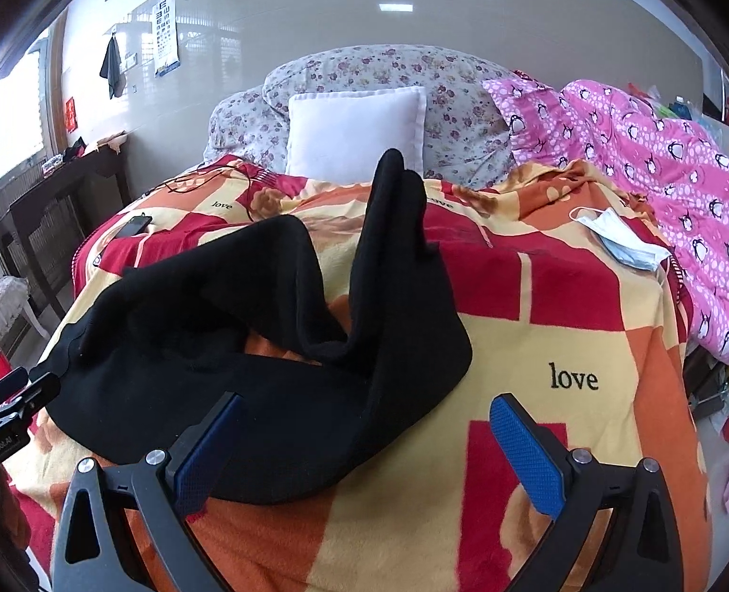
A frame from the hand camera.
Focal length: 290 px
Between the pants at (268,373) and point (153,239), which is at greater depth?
point (153,239)
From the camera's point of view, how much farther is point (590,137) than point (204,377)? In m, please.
0.43
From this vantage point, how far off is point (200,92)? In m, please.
1.00
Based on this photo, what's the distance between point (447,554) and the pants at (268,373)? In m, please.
0.18
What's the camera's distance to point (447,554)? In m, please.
0.11
